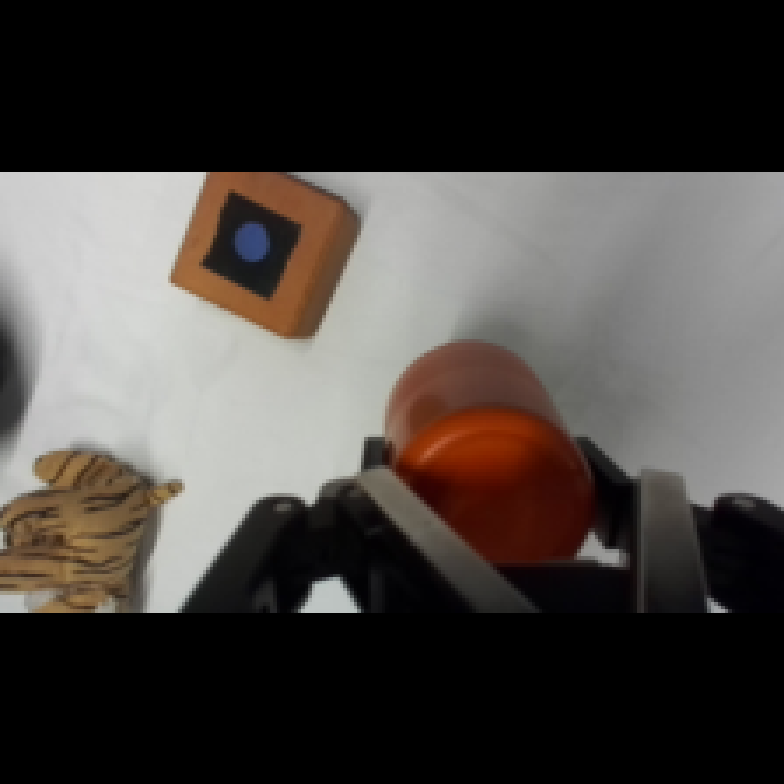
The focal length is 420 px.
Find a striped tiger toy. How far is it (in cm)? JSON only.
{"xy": [71, 526], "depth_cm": 26.5}
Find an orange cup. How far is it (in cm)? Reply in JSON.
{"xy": [481, 446], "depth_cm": 12.0}
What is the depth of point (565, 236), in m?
0.26
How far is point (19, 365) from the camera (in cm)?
32.8
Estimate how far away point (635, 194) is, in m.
0.25
